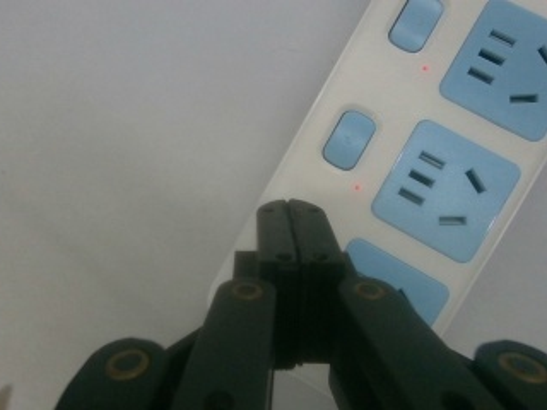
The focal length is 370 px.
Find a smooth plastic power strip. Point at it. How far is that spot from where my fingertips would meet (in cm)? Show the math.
Where the fingertips would meet: at (283, 226), depth ≈ 11.2 cm
Smooth plastic power strip: at (440, 154), depth ≈ 11.4 cm
Ahead = object depth − fingertip depth = 11.4 − 11.2 = 0.2 cm
Right of the fingertips ≈ 4.9 cm
Down from the fingertips ≈ -2.2 cm
Total distance = √(ahead² + right² + down²) = √(0.2² + 4.9² + (-2.2)²) = 5.4 cm
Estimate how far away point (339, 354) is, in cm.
7.3
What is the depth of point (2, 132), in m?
0.164
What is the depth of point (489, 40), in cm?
11.3
